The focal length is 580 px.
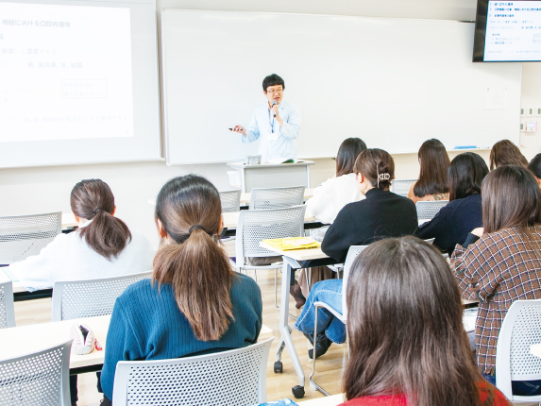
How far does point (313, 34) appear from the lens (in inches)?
261

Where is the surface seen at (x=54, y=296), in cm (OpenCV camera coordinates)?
(-82, 36, 221)

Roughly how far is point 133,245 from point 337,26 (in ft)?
16.3

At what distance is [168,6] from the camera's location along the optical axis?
6.07 m

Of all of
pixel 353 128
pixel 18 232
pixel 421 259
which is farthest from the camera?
pixel 353 128

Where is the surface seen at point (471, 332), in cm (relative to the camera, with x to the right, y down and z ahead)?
(83, 54, 239)

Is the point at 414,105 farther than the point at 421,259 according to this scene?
Yes

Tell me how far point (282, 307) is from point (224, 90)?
11.6 ft

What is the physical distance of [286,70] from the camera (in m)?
6.57

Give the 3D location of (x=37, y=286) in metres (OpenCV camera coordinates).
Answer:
(-0.99, 0.35, 2.47)

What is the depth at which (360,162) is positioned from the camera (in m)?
3.02

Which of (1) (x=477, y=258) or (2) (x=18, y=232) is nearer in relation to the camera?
(1) (x=477, y=258)

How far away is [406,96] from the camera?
7.19 metres

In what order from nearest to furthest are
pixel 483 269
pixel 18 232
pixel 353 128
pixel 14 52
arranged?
pixel 483 269 → pixel 18 232 → pixel 14 52 → pixel 353 128

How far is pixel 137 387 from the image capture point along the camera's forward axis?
1.46 m

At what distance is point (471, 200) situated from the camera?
121 inches

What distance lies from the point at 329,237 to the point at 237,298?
1305mm

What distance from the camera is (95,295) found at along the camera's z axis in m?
2.27

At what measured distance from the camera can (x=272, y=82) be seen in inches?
236

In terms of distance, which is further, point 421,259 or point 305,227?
point 305,227

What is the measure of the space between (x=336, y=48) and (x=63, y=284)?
525cm

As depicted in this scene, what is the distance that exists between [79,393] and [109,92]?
359 centimetres

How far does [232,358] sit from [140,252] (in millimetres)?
1104
